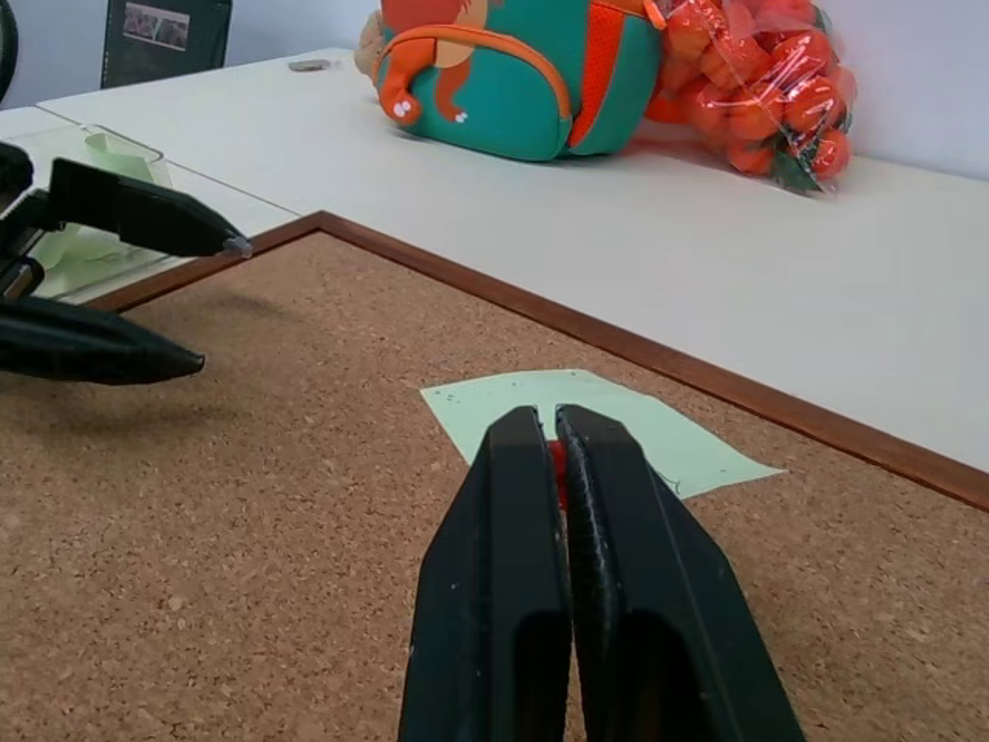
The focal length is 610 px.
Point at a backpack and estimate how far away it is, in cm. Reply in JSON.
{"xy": [536, 81], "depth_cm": 42.9}
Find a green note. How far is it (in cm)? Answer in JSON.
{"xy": [696, 462], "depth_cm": 20.3}
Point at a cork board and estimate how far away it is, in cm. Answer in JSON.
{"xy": [218, 532], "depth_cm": 17.9}
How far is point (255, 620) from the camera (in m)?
0.157
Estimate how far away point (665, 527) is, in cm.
6.7
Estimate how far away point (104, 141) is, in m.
0.328
